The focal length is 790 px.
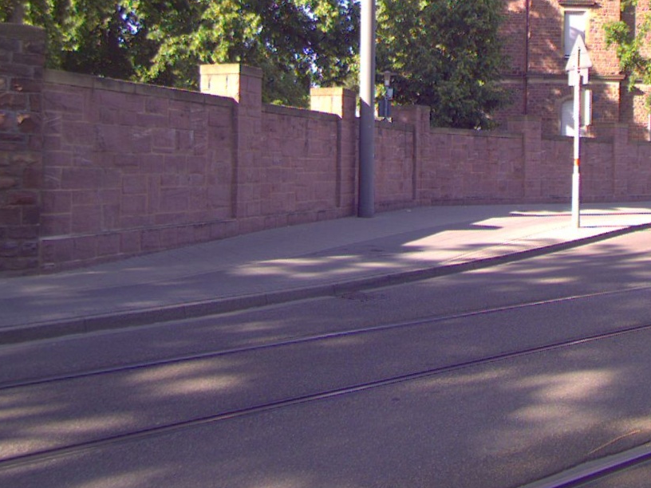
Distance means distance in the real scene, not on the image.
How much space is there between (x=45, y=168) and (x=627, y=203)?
18280mm

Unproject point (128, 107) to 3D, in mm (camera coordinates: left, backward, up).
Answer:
(2626, -10566, 1764)

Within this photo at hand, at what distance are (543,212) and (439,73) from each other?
956cm

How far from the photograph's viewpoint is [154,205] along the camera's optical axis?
11.3 meters

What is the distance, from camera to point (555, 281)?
9777 mm

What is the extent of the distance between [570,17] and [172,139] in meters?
35.8

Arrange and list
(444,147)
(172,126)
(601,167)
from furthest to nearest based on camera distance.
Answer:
1. (601,167)
2. (444,147)
3. (172,126)

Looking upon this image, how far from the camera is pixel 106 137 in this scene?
1025cm

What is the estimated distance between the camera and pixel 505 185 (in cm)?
2371

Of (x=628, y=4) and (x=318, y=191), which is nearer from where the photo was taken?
(x=318, y=191)

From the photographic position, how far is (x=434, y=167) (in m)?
21.7

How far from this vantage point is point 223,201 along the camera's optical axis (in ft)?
42.4

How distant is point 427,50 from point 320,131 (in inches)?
401

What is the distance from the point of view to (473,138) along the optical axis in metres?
22.6

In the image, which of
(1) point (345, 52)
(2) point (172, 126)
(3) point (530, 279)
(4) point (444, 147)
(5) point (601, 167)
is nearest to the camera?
(3) point (530, 279)

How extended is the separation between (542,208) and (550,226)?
4528 mm

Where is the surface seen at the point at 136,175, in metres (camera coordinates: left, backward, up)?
(2.57, -10.84, 0.90)

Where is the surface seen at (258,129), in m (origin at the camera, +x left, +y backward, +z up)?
(1.17, -13.81, 1.93)

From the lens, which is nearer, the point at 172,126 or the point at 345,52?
the point at 172,126

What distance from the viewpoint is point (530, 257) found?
11.9 metres

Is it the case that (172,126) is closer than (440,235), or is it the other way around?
(172,126)

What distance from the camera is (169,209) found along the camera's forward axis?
11.6m

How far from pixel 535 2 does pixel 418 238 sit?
109 feet
